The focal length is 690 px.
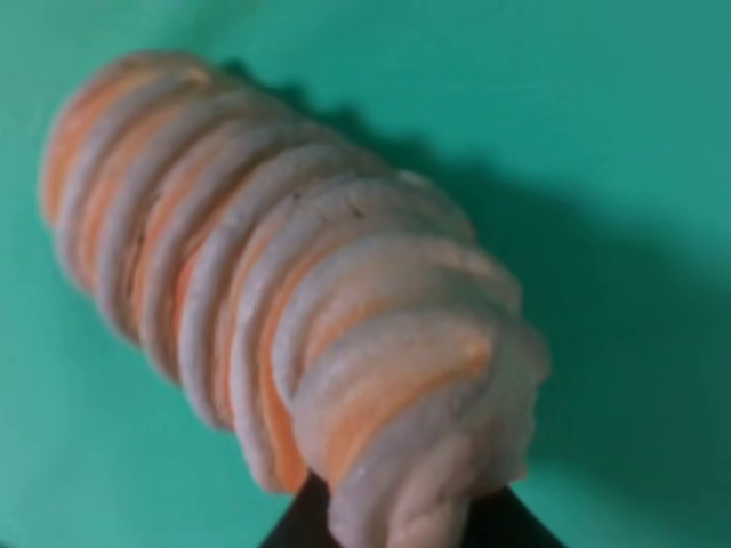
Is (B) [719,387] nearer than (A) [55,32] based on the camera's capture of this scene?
Yes

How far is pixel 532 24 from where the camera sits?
14.8 cm

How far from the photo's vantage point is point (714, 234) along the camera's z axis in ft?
0.482

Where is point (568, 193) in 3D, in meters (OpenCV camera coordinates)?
(0.045, -0.019, 0.152)

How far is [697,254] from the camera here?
148 millimetres

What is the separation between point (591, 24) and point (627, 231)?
0.044m

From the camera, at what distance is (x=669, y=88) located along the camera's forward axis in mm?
143

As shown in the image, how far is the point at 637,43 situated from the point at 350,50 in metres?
0.061

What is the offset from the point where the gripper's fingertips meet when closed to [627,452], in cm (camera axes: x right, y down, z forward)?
(5.6, 0.9, 4.0)

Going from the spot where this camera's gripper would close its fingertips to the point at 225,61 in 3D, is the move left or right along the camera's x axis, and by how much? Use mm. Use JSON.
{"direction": "left", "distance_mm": 37}

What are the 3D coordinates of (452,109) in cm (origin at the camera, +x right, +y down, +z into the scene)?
(2.0, -3.8, 15.5)

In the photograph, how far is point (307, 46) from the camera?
0.160m

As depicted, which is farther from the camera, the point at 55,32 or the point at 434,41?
the point at 55,32

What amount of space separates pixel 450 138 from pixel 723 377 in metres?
0.079

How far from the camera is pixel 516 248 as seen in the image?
157 millimetres

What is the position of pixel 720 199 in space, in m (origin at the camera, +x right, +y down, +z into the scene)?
(0.075, -0.017, 0.145)

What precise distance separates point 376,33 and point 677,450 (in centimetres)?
10.6

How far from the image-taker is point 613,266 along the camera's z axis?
153 mm

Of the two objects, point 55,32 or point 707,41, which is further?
point 55,32

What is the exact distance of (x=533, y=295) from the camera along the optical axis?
0.158 meters

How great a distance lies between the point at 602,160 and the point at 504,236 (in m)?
0.026

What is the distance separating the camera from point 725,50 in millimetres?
139

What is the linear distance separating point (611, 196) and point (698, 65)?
0.100ft

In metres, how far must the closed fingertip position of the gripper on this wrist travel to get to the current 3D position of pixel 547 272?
0.062
